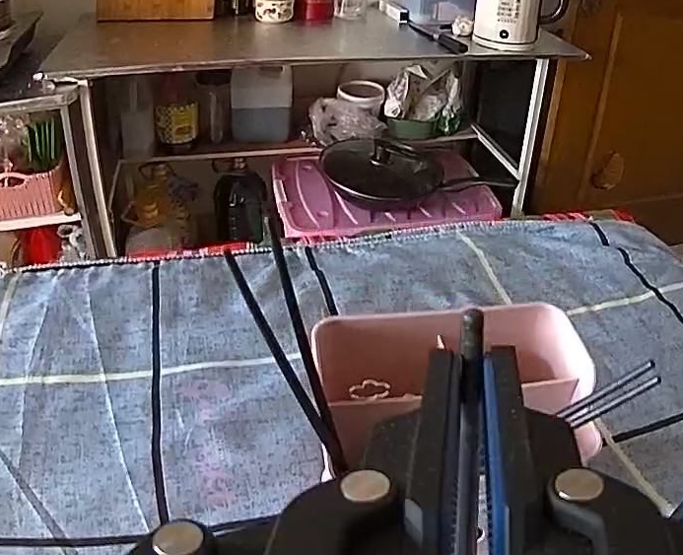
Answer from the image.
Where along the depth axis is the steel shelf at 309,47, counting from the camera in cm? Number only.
121.0
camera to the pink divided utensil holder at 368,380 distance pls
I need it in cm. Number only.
36.2
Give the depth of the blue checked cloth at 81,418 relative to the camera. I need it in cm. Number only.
44.5
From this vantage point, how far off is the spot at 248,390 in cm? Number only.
47.7
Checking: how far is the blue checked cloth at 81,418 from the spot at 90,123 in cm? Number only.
85.0
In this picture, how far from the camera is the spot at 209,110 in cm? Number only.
149.7
